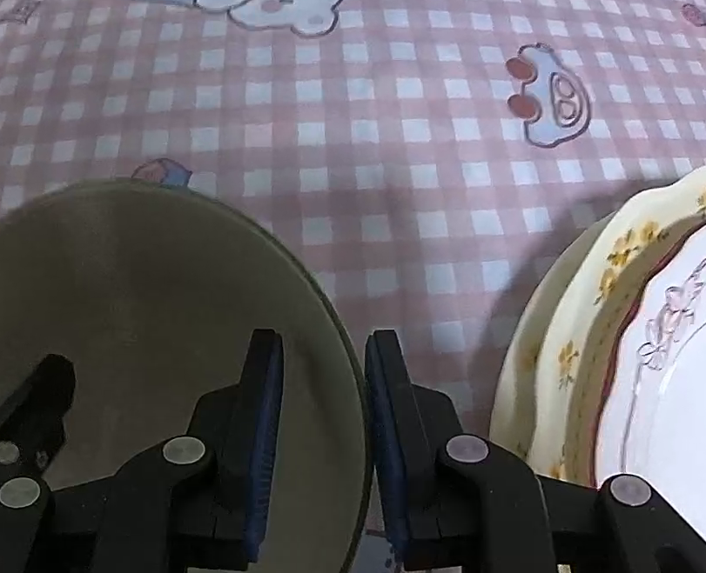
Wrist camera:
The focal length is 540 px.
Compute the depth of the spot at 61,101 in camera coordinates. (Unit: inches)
9.3 in.

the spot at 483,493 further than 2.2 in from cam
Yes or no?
Yes.

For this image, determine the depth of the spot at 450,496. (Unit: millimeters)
79 mm.

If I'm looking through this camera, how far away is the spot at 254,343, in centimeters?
11.5 cm.

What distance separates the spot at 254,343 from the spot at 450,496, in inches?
2.2 in.

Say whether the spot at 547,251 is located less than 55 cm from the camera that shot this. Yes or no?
Yes.

